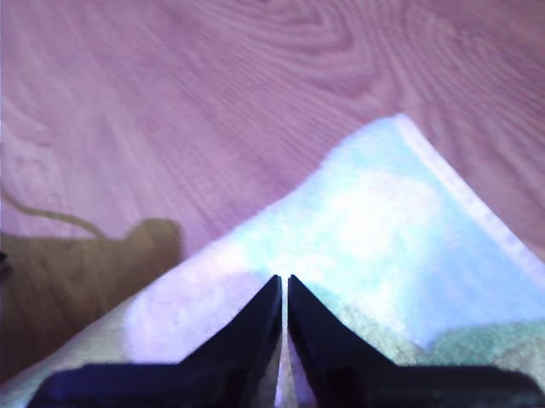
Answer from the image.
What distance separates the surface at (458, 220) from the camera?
14.8 centimeters
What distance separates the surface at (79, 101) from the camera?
23.2 centimeters
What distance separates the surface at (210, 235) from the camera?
17.7 centimeters
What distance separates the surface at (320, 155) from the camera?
17.8 centimeters
